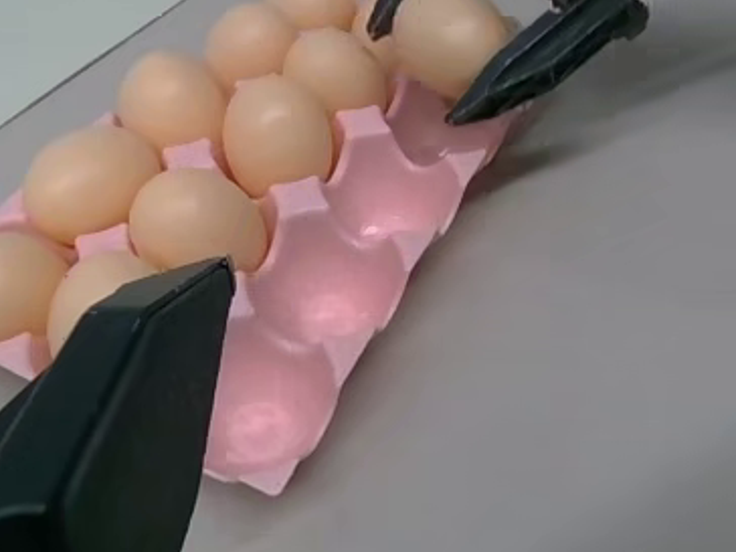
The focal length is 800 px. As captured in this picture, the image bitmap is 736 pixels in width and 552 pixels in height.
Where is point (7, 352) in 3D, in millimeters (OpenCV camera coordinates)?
(-101, 21, 230)

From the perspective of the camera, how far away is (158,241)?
241 mm

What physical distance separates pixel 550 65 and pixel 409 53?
53 mm

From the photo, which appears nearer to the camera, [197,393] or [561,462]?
[197,393]

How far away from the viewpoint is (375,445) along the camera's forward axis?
23.6 cm

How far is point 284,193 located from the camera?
260mm

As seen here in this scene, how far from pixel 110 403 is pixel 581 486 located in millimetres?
184

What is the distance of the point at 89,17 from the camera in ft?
1.296

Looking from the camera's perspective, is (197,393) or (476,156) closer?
(197,393)

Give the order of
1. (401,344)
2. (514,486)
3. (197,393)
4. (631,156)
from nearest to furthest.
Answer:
1. (197,393)
2. (514,486)
3. (401,344)
4. (631,156)

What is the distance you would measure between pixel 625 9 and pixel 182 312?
0.768 ft

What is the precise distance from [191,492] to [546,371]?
18.0 cm

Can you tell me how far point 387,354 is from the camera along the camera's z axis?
10.20 inches

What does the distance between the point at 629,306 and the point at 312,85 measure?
13.8 centimetres

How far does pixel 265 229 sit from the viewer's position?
26.1 cm

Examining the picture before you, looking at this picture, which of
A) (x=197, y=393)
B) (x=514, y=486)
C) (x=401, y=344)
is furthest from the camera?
(x=401, y=344)

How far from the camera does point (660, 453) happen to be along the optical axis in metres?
0.232

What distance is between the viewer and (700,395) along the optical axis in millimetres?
245

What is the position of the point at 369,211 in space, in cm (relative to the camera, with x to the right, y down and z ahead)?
(0.1, -2.2, 27.2)

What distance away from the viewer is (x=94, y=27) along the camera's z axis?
389 mm

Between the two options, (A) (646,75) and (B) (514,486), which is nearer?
(B) (514,486)

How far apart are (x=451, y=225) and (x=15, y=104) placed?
198 mm

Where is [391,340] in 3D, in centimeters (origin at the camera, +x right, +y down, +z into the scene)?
(0.8, 2.1, 26.3)
